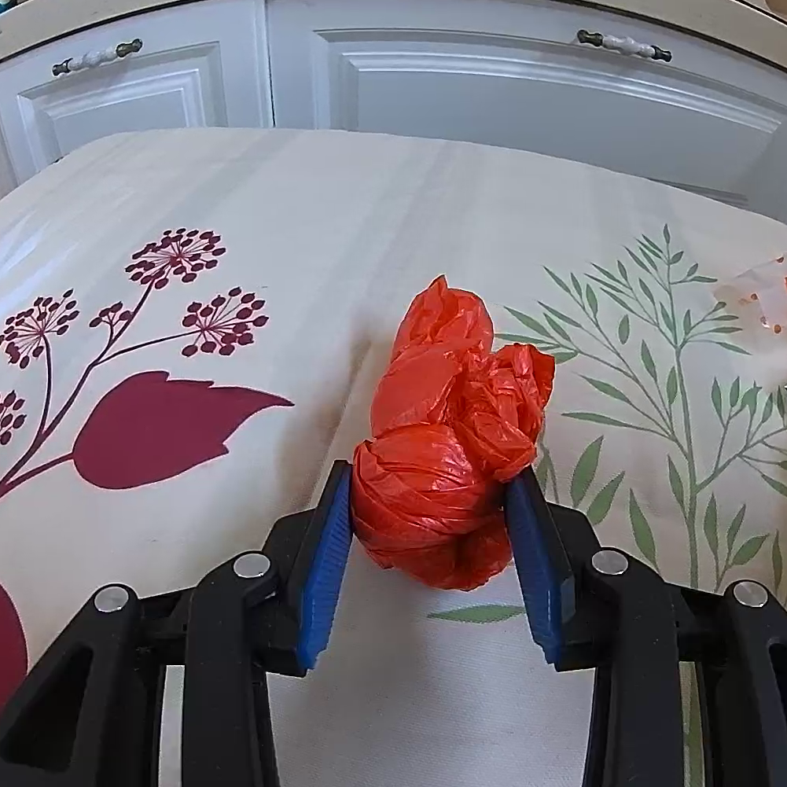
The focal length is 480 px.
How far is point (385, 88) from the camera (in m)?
0.474
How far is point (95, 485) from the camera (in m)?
0.132
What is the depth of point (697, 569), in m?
0.126
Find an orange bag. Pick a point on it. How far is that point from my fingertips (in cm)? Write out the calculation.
Where the fingertips would meet: pixel (427, 479), depth ~ 13.1 cm
Orange bag: pixel (454, 413), depth ~ 11.2 cm
Ahead = object depth - fingertip depth = 11.2 - 13.1 = -1.9 cm
Right of the fingertips ~ 0.6 cm
Down from the fingertips ~ -2.1 cm
Straight-line distance = sqrt(ahead**2 + right**2 + down**2) = sqrt((-1.9)**2 + 0.6**2 + (-2.1)**2) = 2.9 cm
